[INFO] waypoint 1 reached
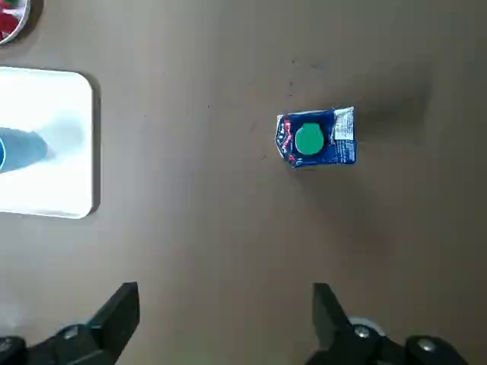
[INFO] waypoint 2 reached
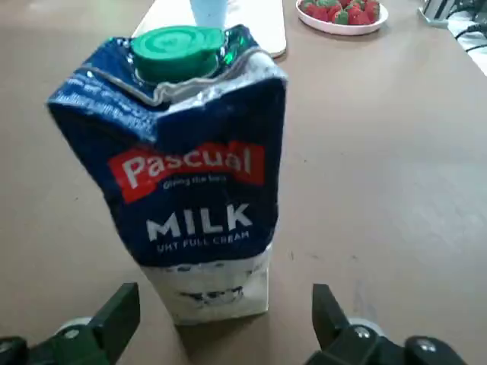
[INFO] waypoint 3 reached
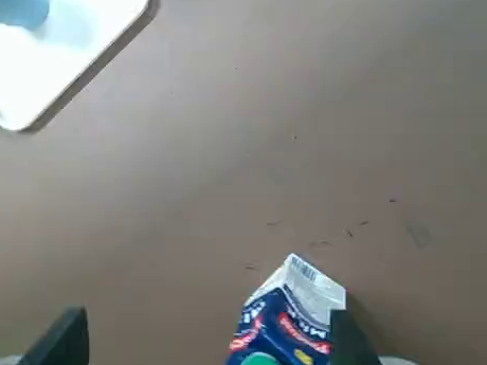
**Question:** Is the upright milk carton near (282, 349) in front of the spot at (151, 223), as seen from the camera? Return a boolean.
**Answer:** true

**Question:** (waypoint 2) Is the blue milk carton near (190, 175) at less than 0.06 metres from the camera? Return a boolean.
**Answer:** false

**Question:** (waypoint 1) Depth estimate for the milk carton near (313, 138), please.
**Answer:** roughly 0.336 metres

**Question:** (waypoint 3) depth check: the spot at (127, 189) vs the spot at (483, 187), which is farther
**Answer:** the spot at (127, 189)

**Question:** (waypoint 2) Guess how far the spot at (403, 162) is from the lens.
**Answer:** roughly 0.340 metres

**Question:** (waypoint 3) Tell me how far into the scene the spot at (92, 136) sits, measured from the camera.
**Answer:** roughly 0.502 metres

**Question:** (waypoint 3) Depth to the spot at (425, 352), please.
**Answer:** roughly 0.439 metres

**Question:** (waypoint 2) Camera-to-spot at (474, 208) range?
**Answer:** roughly 0.301 metres

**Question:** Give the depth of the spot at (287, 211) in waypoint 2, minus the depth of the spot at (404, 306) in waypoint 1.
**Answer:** -0.270 metres

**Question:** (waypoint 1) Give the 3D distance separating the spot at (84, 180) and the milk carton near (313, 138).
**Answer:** roughly 0.433 metres

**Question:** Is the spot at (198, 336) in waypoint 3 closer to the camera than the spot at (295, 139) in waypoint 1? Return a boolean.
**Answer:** false

